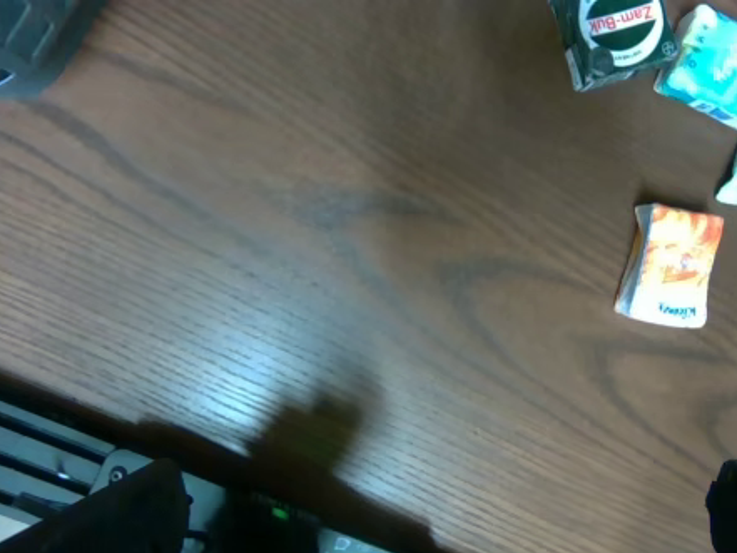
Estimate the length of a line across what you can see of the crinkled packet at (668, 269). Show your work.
Physical span ≈ 7.2 cm
Edge pixels: (658, 322), (681, 209)
Span in the image = √((681 - 658)² + (322 - 209)²) = 115 px
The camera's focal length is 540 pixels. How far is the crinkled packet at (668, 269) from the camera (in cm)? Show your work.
Depth = focal length × physical span / span in the image = 540 × 7.2 / 115 = 33.8 cm
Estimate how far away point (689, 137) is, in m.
0.37
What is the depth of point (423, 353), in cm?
34.9
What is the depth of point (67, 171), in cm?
30.7
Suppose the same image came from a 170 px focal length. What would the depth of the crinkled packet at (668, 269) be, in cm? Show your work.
Depth = focal length × physical span / span in the image = 170 × 7.2 / 115 = 10.6 cm
